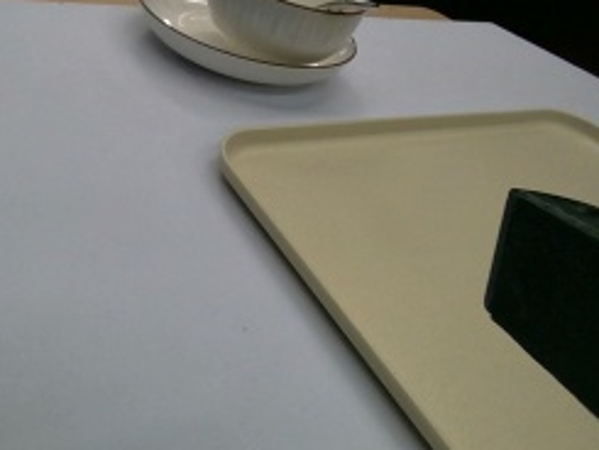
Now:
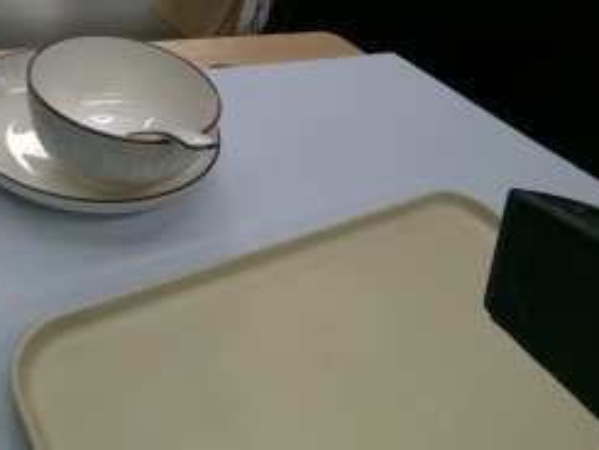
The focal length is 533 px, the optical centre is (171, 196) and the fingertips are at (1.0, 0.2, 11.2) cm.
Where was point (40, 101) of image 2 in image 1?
out of view
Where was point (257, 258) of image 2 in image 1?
[394, 127]
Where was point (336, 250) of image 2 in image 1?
[458, 136]
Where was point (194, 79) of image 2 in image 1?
out of view
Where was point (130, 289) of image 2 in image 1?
[299, 125]
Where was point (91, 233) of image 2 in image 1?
[253, 99]
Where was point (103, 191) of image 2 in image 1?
[271, 59]
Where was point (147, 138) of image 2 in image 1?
[317, 7]
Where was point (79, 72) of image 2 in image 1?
out of view
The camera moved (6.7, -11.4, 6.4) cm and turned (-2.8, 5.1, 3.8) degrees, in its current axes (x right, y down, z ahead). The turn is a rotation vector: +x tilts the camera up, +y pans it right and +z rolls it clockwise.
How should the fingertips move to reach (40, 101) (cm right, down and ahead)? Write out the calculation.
Same point in image 1: out of view, so can't triangulate
Estimated depth ≈ 28.4 cm
Right of the camera = (x − centre x) × depth ÷ focal length = (40 − 171) × 28.4 ÷ 533 = -7.0 cm
Down from the camera = (y − centre y) × depth ÷ focal length = (101 − 196) × 28.4 ÷ 533 = -5.1 cm
From the fingertips = (right, down, depth) − fingertips = (-7.0, -5.1, 28.4) − (1.0, 0.2, 11.2) = (-8.0, -5.3, 17.2) cm
Between the fingers? no
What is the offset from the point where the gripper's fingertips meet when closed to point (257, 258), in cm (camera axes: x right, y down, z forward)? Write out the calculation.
Same point in image 1: (394, 127)
Lens distortion: small
With the camera's turn undone = (394, 127) rotated by (2.8, -5.1, -3.8) degrees = (336, 90)
Parallax in y = 90 − 258 = -168 px
Pixels from centre = 90 − 196 = -106 px
Depth = (focal length × move down − pixels from centre × move ahead) ÷ parallax = (533 × (-11.4) − (-106) × 6.4) ÷ (-168) = (-6076.2 − (-678.4)) ÷ (-168) = -5397.8 ÷ (-168) = 32.1 cm
Right of the camera = (x − centre x) × depth ÷ focal length = (257 − 171) × 32.1 ÷ 533 = 5.2 cm
Down from the camera = (y − centre y) × depth ÷ focal length = (258 − 196) × 32.1 ÷ 533 = 3.7 cm
From the fingertips = (right, down, depth) − fingertips = (5.2, 3.7, 32.1) − (1.0, 0.2, 11.2) = (4.2, 3.5, 20.9) cm
Between the fingers? no
